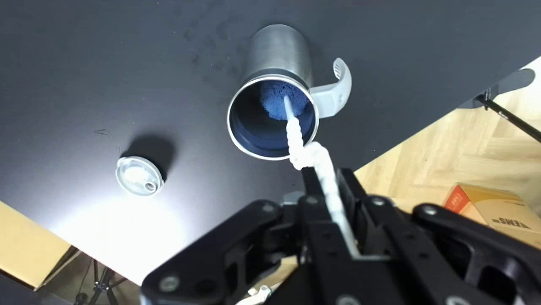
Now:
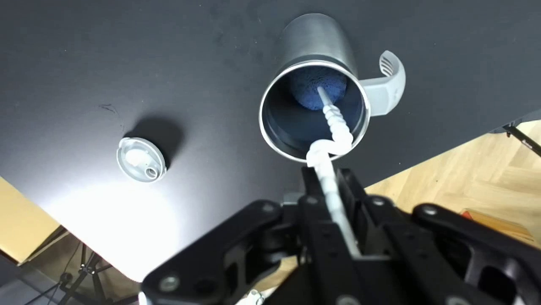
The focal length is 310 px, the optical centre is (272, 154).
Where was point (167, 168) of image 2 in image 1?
[164, 181]
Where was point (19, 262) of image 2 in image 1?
[35, 287]
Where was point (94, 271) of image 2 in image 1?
[107, 287]
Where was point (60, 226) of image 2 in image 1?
[70, 247]
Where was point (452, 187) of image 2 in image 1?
[442, 164]
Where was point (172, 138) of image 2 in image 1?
[165, 153]
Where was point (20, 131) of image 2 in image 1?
[24, 163]
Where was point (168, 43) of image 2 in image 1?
[149, 69]
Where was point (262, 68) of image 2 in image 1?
[238, 80]
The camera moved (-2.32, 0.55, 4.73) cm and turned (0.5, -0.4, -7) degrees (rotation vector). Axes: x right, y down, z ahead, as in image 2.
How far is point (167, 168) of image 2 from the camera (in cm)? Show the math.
Same point in image 1: (164, 181)
Lens distortion: small
Corrected for the turn = (164, 181) rotated by (-0.5, 0.4, 7) degrees = (164, 170)
Shift in x = 164 - 167 = -3 px, too small to triangulate
Depth ~ 56.9 cm
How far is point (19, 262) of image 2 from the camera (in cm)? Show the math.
Same point in image 1: (35, 287)
Lens distortion: small
Corrected for the turn = (35, 287) rotated by (-0.5, 0.4, 7) degrees = (23, 260)
Shift in x = 23 - 19 = 4 px, too small to triangulate
Depth ~ 121.8 cm
